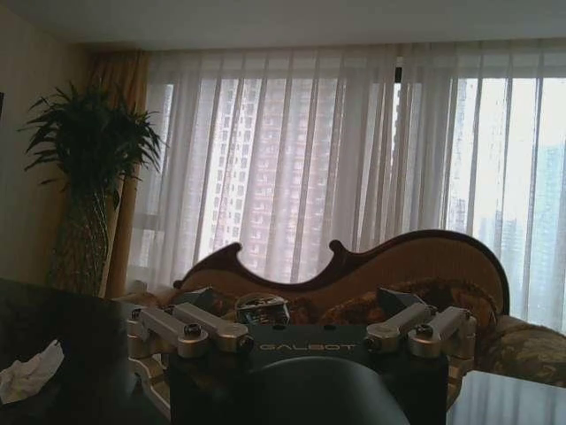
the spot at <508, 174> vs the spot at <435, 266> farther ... the spot at <508, 174>
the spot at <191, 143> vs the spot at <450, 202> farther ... the spot at <191, 143>
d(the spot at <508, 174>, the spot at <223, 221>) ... 1.93 m
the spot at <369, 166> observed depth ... 2.38 m
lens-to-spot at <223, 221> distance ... 2.59 m
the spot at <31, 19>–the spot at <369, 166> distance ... 2.52 m
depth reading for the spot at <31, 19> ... 2.34 m
